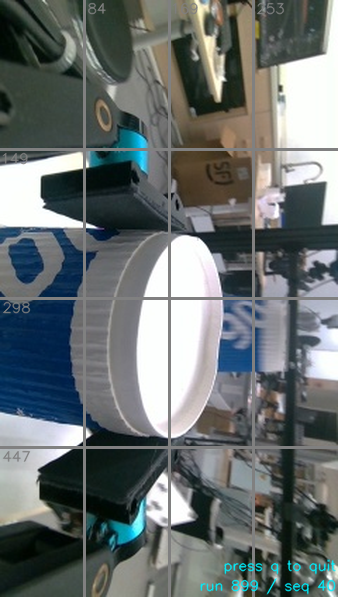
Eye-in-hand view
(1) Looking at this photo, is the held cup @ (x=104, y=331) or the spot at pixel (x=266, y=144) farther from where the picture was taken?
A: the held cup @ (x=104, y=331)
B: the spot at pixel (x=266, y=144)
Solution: B
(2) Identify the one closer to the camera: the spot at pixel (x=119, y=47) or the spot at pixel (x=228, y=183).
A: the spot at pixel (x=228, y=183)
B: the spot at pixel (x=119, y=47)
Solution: B
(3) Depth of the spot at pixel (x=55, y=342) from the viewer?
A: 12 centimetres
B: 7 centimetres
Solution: B
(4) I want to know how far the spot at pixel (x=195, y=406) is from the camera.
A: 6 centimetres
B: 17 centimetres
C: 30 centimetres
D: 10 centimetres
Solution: D
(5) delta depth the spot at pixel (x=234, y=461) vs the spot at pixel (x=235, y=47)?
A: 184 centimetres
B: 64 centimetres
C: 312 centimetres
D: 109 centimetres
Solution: C
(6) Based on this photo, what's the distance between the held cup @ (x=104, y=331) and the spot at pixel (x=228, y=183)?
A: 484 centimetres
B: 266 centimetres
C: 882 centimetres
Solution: B
